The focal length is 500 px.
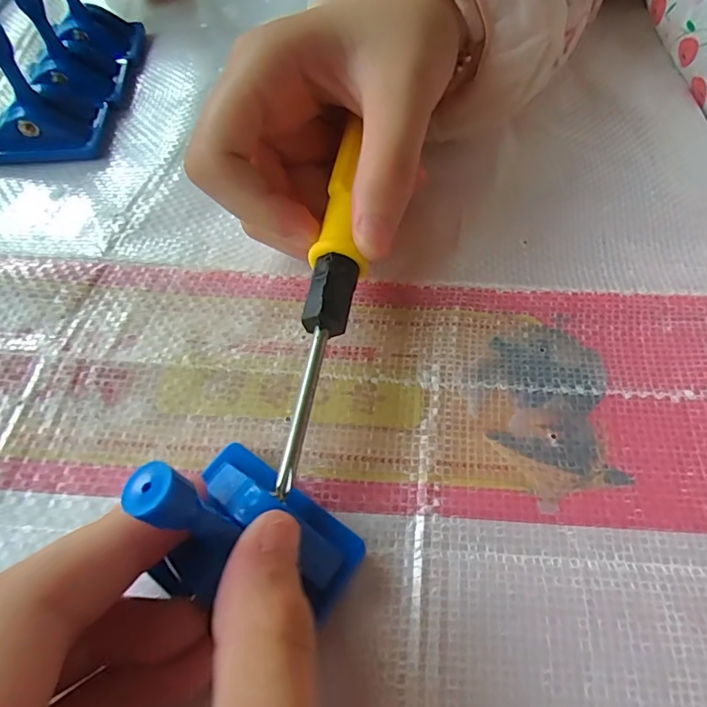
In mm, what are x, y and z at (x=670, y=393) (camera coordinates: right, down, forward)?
(93, 11, 141)

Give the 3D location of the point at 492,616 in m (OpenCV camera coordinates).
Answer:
(0.032, 0.059, 0.116)

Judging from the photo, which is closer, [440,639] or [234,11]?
[440,639]

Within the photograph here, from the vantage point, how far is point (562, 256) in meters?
0.17

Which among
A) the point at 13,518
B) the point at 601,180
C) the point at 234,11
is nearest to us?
the point at 13,518

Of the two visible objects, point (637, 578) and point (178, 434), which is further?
point (178, 434)

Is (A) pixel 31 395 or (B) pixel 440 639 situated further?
(A) pixel 31 395

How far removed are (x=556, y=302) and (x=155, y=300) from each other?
0.428ft

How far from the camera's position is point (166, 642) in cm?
10.6

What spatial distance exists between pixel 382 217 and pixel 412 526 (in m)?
0.08

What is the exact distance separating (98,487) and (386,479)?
0.07 metres

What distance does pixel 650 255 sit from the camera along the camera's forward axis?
0.553ft

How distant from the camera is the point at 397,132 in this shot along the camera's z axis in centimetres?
13.7

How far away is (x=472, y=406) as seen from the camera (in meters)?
0.14

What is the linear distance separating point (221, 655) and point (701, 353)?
14.9 centimetres

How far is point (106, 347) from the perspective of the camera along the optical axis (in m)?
0.15

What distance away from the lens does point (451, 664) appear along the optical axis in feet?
0.37

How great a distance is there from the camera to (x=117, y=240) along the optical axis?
179 millimetres

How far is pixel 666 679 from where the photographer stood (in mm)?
108

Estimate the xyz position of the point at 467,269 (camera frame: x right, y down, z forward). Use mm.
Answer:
(40, -30, 169)

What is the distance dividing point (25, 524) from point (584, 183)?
8.39 inches

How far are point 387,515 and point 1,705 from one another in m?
0.08

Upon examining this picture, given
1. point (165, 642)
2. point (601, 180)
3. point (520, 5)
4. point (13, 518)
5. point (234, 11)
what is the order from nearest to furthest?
point (165, 642) → point (13, 518) → point (520, 5) → point (601, 180) → point (234, 11)
